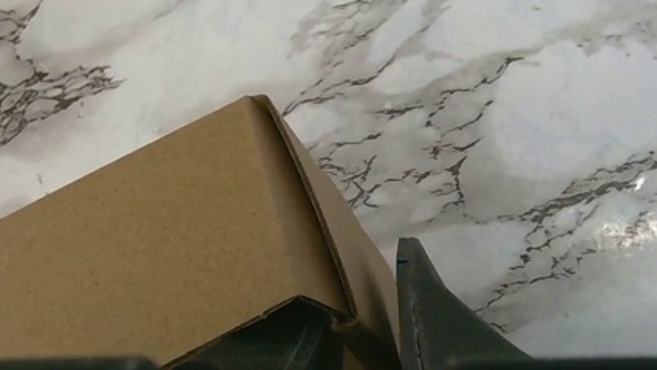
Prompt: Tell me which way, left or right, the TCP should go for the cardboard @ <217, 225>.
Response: Left.

